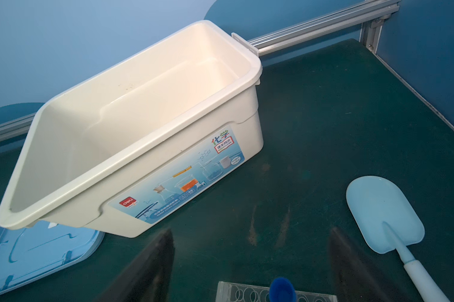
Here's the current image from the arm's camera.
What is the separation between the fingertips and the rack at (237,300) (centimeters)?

19.3

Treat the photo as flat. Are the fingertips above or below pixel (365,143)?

below

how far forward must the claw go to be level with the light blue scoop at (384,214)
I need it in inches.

4.7

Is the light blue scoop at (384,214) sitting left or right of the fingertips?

right

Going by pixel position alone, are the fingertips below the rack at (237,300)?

no

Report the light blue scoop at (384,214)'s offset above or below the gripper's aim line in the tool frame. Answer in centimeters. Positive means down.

13.2

